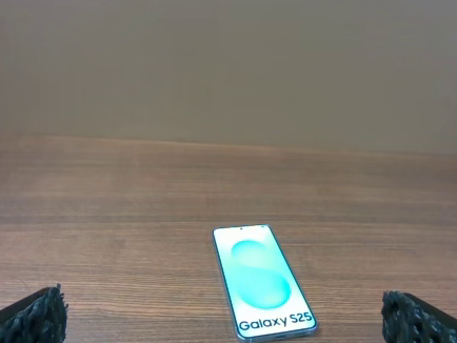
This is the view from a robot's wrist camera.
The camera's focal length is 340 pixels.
In the pointing direction, the distance still to close between the jaws and the phone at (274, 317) is 140mm.
The lateral move that lines the hand up with the phone is 37mm to the right.
The gripper, to aim squarely at the phone, must move in the image down.
